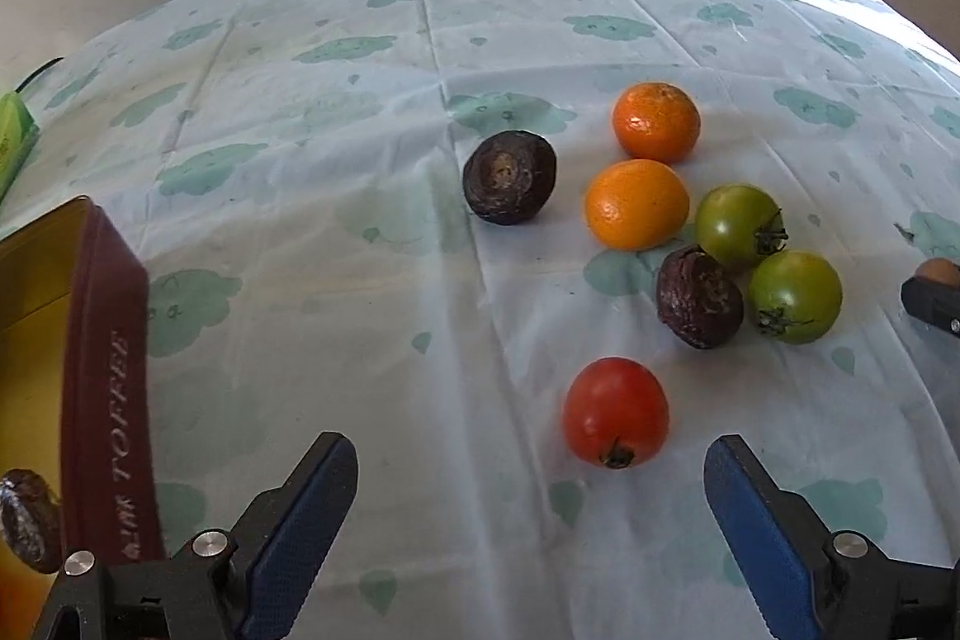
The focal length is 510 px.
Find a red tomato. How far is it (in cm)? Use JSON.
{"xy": [617, 410], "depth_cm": 13.4}
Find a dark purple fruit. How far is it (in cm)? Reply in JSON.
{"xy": [511, 171], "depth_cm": 19.2}
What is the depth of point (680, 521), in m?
0.140
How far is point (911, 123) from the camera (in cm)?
29.1
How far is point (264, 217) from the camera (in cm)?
20.5
